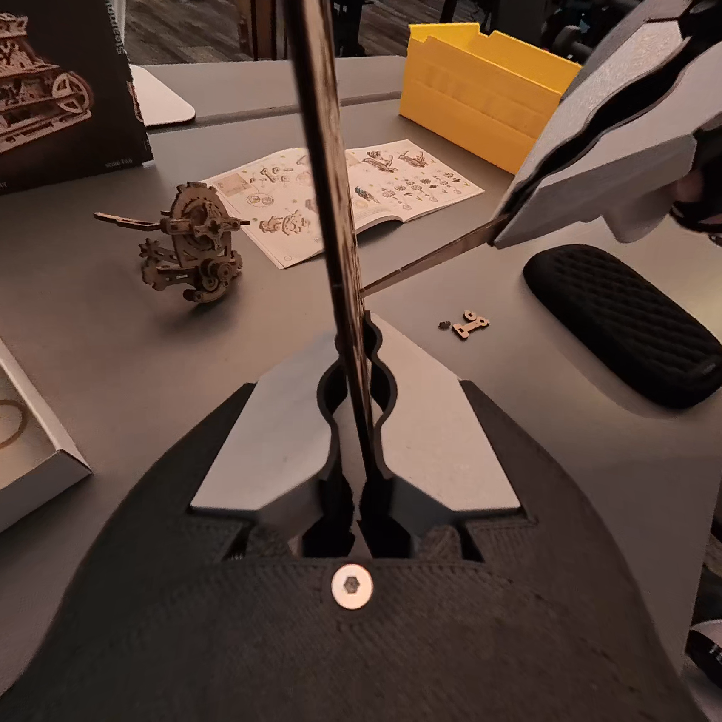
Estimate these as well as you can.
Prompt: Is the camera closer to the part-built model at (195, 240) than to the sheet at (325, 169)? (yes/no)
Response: no

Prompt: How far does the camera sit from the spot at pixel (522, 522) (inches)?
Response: 2.5 in

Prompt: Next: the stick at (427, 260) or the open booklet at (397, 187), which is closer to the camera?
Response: the stick

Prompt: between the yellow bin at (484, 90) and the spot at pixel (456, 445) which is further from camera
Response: the yellow bin at (484, 90)

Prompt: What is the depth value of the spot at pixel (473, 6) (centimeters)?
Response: 432.7 cm

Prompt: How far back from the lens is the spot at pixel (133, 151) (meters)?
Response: 0.306 m

